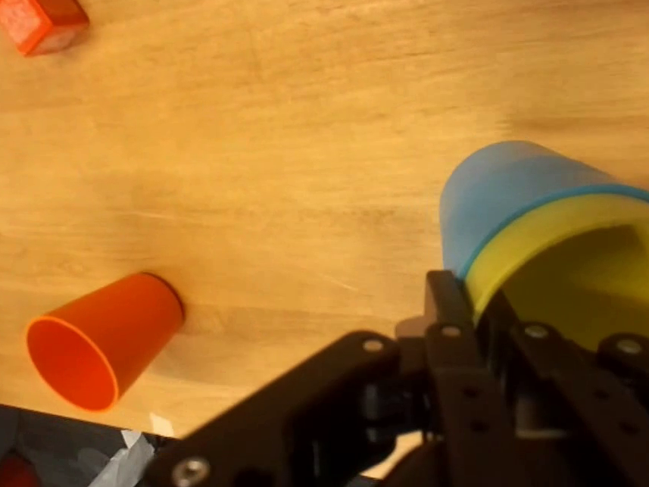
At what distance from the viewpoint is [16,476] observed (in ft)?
7.41

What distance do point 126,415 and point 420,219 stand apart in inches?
14.36

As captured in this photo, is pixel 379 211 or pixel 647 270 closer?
pixel 647 270

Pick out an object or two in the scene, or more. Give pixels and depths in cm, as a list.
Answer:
- yellow cup (606,285): 18.2 cm

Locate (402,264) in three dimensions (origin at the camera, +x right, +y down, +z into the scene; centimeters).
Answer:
(4.7, 1.3, 33.1)

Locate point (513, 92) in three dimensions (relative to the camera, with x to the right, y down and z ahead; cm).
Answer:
(9.1, -7.3, 26.3)

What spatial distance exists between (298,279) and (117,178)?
149 mm

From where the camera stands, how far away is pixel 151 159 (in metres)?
0.38

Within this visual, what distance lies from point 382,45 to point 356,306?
162 mm

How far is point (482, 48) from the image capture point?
0.26 metres

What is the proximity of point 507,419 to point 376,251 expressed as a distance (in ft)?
0.81

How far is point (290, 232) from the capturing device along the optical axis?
357mm

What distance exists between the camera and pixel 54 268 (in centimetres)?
47.7

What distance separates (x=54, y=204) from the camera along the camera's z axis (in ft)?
1.45

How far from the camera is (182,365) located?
0.46 meters

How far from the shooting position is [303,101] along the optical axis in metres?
0.31

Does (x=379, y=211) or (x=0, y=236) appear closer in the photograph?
(x=379, y=211)

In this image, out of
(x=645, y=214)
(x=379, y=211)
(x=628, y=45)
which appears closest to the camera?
(x=645, y=214)
